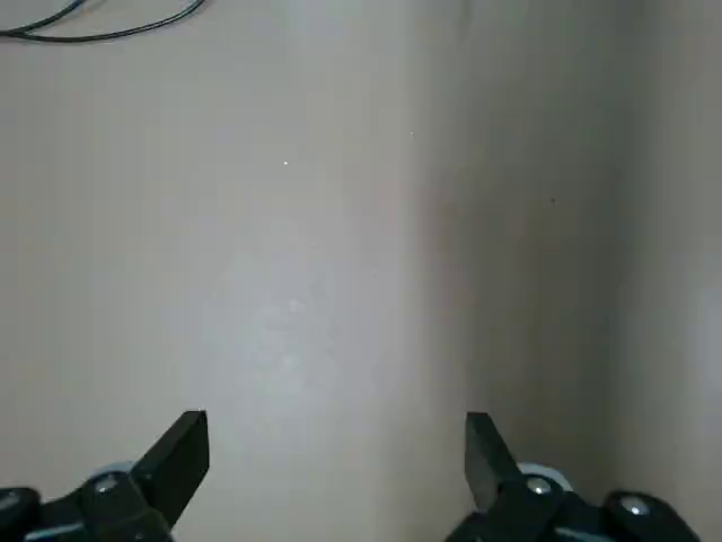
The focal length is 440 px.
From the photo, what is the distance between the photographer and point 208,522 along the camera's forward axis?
23.89 inches

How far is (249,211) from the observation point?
55.4 cm

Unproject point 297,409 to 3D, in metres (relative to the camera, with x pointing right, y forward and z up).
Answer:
(-0.087, 0.582, -0.176)

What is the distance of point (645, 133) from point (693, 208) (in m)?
0.109

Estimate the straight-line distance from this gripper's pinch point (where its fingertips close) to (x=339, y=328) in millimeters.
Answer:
412

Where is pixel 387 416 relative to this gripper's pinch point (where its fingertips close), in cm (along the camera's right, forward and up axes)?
(4.1, 42.3, -13.3)

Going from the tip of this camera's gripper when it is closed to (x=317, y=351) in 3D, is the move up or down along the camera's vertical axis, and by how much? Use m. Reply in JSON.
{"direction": "down", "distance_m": 0.046}

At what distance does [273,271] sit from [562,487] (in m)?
0.492

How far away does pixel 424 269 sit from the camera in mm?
554

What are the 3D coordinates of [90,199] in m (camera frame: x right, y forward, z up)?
(-0.350, 0.559, 0.100)

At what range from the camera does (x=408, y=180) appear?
0.542 metres

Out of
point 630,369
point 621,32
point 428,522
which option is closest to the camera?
point 621,32

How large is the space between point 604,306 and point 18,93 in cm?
78.5

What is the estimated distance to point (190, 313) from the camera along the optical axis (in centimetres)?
57.2

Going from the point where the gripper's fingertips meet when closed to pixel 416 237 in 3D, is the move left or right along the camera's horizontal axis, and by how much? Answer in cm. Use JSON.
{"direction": "right", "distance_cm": 7.6}

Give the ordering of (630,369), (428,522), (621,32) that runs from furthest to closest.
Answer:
(428,522) > (630,369) > (621,32)

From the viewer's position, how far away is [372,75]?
0.529 meters

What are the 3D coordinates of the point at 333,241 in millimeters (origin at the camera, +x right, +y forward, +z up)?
(-37, 554, 46)

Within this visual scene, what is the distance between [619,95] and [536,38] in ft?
0.398

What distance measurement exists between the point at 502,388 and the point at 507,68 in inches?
15.71

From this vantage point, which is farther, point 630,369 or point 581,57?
point 630,369

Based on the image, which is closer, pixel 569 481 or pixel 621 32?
pixel 621 32

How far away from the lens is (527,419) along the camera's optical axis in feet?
1.874

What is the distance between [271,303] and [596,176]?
435 millimetres

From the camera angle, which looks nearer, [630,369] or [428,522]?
[630,369]

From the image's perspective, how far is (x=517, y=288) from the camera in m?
0.552

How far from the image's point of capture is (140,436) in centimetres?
59.5
